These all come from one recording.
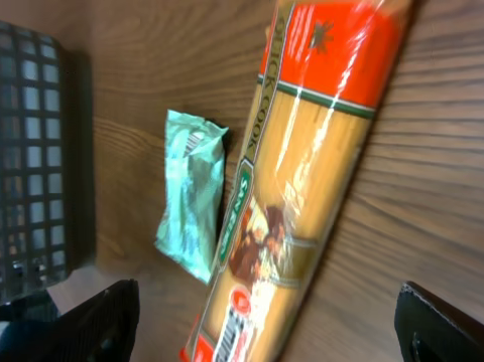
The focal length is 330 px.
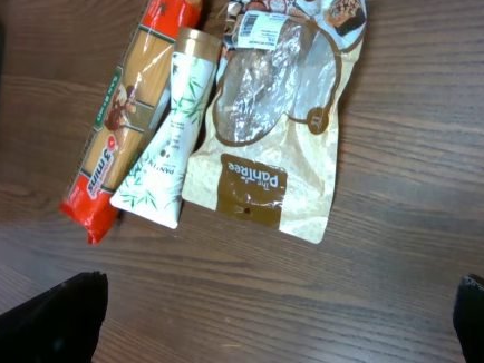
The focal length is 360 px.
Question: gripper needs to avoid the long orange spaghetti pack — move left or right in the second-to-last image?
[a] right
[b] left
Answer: b

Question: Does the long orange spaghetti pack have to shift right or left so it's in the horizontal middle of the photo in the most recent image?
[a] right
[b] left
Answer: a

